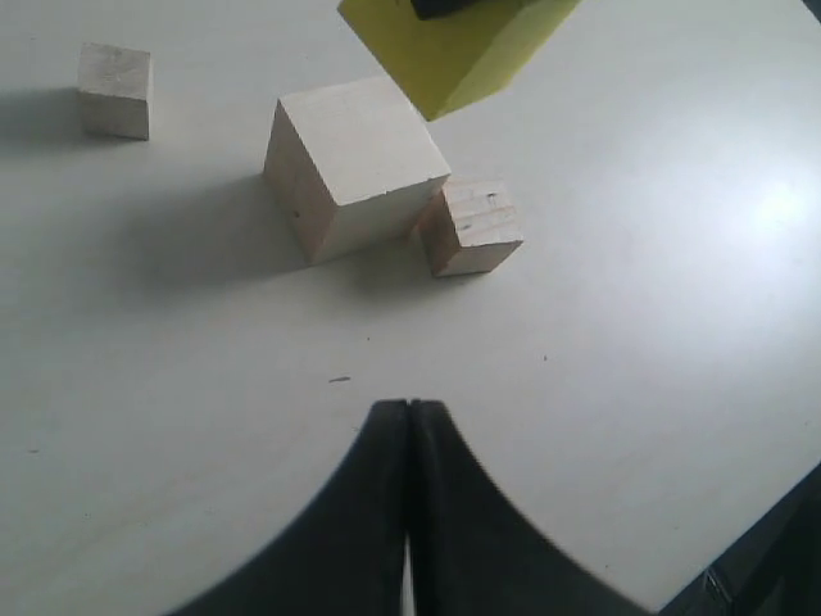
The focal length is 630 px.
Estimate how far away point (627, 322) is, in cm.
48.1
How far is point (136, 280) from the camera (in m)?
0.38
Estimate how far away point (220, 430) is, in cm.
35.4
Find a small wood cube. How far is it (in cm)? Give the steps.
Pixel: (468, 227)
Endpoints: (422, 241), (515, 212)
Apparent size = sqrt((515 - 422)**2 + (241 - 212)**2) = 97 px
Physical size ~ 6.8 cm
Distance from the camera = focal length * physical size / apparent size = 630 * 6.8 / 97 = 44.2 cm
